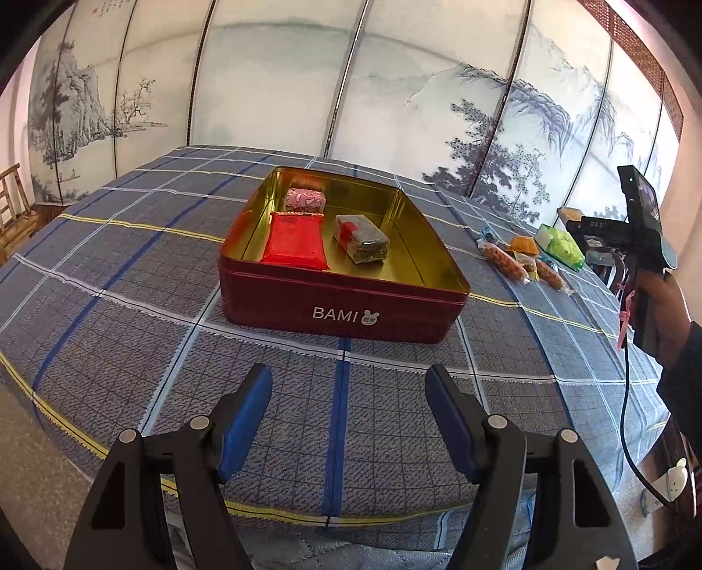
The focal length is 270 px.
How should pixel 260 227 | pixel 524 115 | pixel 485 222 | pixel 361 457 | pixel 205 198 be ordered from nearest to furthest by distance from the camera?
pixel 361 457, pixel 260 227, pixel 205 198, pixel 485 222, pixel 524 115

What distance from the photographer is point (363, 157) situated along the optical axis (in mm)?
777

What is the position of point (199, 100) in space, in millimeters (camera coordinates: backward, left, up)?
(-615, 500, 660)

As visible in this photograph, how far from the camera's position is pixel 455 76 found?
57.1 cm

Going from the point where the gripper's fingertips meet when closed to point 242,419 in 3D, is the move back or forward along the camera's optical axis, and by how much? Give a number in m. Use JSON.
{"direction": "back", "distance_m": 0.054}

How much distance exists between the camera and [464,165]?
2.501 feet

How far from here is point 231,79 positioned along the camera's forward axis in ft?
1.912

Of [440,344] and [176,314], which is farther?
[440,344]

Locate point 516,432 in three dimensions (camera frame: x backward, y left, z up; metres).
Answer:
(-0.063, -0.051, -0.041)

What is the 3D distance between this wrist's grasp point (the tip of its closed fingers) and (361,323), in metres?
0.056

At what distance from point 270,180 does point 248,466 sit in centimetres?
29.4

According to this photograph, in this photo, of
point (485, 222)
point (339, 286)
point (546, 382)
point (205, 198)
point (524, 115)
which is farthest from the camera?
point (524, 115)

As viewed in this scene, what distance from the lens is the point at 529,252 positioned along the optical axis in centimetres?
39.9

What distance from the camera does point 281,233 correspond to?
0.828ft

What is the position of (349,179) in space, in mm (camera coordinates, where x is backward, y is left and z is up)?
(-347, 0, 162)

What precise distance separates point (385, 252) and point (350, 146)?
644 millimetres

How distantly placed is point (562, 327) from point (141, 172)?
77.6 cm

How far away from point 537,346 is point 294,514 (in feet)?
0.901

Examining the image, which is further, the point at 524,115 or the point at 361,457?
the point at 524,115

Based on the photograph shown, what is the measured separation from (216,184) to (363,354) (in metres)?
0.362

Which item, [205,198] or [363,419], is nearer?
[363,419]

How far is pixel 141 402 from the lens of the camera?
11.2 cm

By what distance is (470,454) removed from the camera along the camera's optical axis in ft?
0.204

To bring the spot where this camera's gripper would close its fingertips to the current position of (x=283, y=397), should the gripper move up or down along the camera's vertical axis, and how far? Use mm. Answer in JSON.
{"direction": "down", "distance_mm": 22}

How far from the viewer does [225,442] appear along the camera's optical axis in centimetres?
6.4

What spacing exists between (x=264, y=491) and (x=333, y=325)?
0.114 metres

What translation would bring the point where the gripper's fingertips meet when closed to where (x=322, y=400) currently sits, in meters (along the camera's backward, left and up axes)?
(-0.019, 0.016, -0.026)
